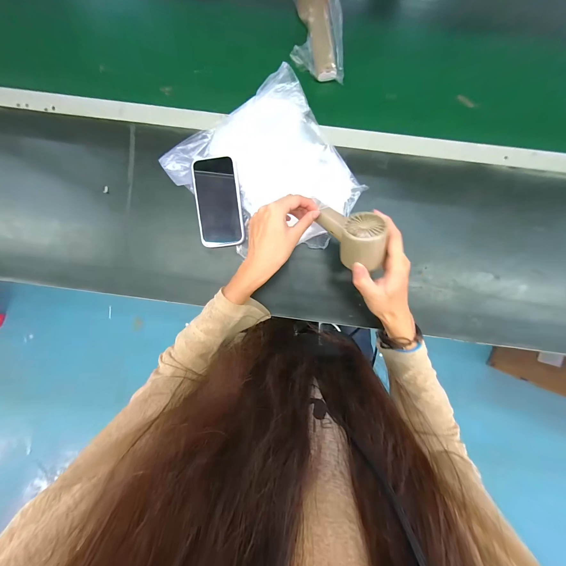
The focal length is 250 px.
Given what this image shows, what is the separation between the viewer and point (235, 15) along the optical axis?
79.3cm

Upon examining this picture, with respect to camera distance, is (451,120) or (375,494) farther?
(451,120)

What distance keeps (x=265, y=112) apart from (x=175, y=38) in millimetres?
626

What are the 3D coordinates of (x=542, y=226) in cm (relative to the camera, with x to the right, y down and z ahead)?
(43.6, -9.6, 41.2)

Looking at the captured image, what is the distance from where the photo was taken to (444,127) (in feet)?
3.45

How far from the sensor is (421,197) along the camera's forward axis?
0.42 m

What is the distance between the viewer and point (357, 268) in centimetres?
31.3

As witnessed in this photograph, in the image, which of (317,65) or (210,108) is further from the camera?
(210,108)

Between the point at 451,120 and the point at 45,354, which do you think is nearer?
the point at 451,120

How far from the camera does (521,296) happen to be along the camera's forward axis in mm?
425

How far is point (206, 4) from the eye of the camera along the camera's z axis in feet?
2.42

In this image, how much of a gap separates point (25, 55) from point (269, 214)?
0.75 m

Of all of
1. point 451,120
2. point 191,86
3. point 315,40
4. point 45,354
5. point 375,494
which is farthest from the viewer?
point 45,354

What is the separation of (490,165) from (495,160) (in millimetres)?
25

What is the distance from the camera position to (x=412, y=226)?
1.411 ft

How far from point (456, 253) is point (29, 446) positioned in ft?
6.57

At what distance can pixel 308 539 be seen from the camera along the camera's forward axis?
167 mm

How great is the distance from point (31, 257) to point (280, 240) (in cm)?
46.7

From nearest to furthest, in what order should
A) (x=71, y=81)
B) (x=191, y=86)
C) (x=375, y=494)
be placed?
(x=375, y=494) → (x=71, y=81) → (x=191, y=86)

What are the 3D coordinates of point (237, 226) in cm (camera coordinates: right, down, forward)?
(-7.9, -9.7, 42.1)

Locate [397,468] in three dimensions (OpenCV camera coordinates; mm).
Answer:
(91, 147, 194)

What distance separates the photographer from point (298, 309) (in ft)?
1.57

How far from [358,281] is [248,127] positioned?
12.41 inches
